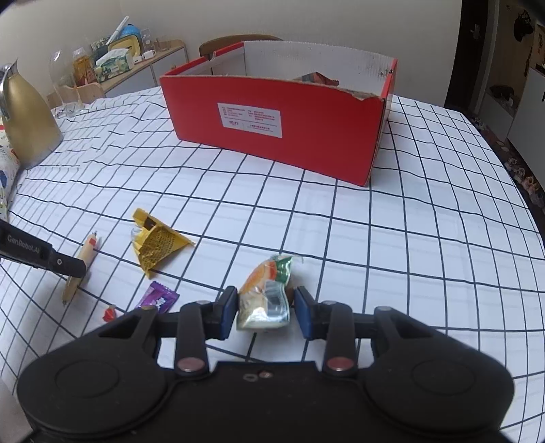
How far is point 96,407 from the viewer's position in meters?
0.03

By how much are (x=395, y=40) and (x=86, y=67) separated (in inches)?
48.24

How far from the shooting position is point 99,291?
20.3cm

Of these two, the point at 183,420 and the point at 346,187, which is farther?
the point at 346,187

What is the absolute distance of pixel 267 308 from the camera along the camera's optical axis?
126 millimetres

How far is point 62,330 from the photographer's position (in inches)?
6.94

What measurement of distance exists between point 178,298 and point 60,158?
0.47 m

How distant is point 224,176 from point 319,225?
0.13 metres

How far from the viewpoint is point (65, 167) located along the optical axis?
0.36 metres

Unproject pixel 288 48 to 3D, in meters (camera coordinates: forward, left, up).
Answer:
(0.351, -0.037, 0.315)

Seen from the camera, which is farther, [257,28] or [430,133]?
[257,28]

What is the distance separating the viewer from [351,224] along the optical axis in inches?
9.10

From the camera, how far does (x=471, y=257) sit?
19.4cm

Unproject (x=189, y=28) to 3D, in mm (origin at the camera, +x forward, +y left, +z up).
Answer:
(877, 372, 975)

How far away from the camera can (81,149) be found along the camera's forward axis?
39.8 centimetres

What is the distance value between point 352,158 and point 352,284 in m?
0.12

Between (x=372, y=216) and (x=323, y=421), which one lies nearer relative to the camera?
(x=323, y=421)

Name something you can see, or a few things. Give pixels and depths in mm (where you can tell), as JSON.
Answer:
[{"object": "red cardboard box", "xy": [273, 119], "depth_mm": 248}, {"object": "gold jug", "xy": [24, 119]}]
